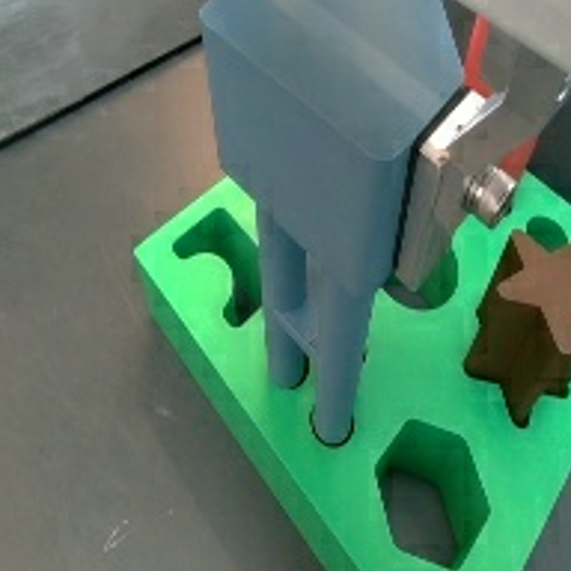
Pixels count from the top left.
Where in the image can you see the board? Don't guess: give absent if it isn't shown.
(242,385)
What's the range from the camera to pixel (251,468)? I need it in centimeters. Digits only.
27.0
